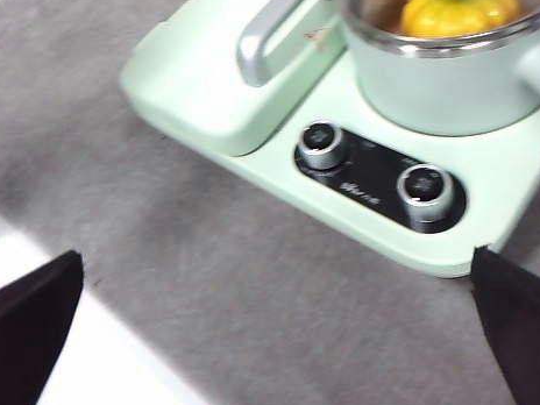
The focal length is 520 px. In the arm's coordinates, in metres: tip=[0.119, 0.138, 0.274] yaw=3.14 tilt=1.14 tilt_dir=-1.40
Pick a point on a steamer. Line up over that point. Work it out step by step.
Steamer: pixel (452, 89)
Where the gripper would land: below the image
Error right in the image ≈ 0.066 m
Error up in the image ≈ 0.188 m
Image right, in the arm's axes = (cos(yaw), sin(yaw)) = (cos(3.14), sin(3.14)) = (-1.000, 0.002)
Image up, in the arm's axes = (-sin(yaw), cos(yaw)) = (-0.002, -1.000)
Move = error right · image right + error up · image up = 0.066 · (-1.000, 0.002) + 0.188 · (-0.002, -1.000) = (-0.066, -0.188) m
Target = tip + move = (0.119, 0.138) + (-0.066, -0.188) = (0.053, -0.050) m
Length of the move = √((-0.066)² + (-0.188)²) = 0.199 m
Lined up before moving (within 0.02 m)? 0.199 ≥ 0.02, so no
